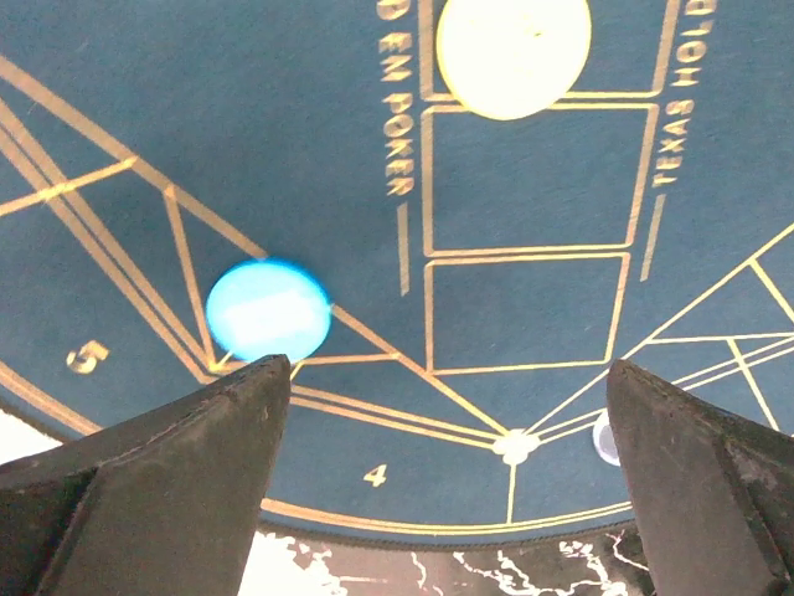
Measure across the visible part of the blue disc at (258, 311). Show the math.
Physical size ≈ 5.0 cm
Edges: (206, 311), (330, 311)
Size in pixels = 330 - 206 = 124 px
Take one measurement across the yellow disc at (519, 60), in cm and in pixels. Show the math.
Physical size ≈ 5.2 cm
Edges: (438, 60), (584, 60)
Size in pixels = 584 - 438 = 146 px
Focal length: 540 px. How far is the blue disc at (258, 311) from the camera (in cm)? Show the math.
Distance from the camera = focal length × physical size / size in pixels = 540 × 5.0 / 124 = 21.8 cm
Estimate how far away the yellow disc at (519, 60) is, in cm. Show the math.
Distance from the camera = focal length × physical size / size in pixels = 540 × 5.2 / 146 = 19.2 cm
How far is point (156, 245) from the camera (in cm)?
21.2
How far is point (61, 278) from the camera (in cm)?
21.5
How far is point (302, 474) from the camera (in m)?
0.284
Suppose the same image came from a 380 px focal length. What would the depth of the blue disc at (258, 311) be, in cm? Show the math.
Distance from the camera = focal length × physical size / size in pixels = 380 × 5.0 / 124 = 15.3 cm
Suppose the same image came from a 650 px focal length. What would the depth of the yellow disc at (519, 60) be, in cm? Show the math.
Distance from the camera = focal length × physical size / size in pixels = 650 × 5.2 / 146 = 23.2 cm
